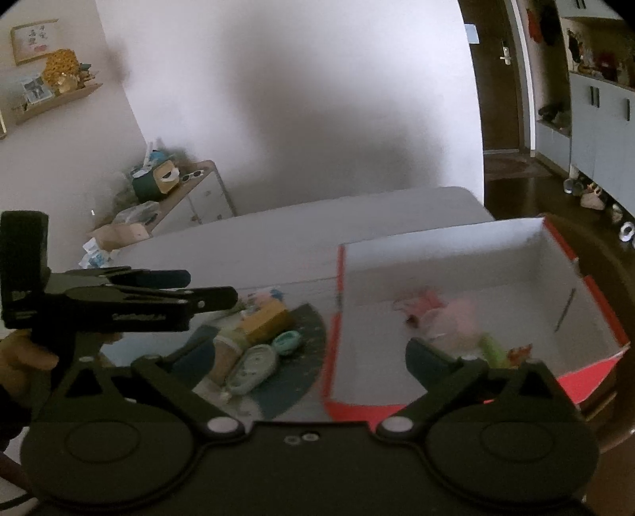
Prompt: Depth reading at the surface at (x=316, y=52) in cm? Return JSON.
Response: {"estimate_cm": 94.5}

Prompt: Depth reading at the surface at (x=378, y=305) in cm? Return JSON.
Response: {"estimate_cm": 39.6}

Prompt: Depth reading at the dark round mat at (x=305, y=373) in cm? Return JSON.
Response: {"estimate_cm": 35.1}

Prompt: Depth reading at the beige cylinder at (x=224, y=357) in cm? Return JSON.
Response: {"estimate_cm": 36.2}

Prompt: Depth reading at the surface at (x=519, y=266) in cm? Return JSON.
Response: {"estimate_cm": 32.9}

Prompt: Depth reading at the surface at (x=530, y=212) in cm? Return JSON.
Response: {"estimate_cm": 158.0}

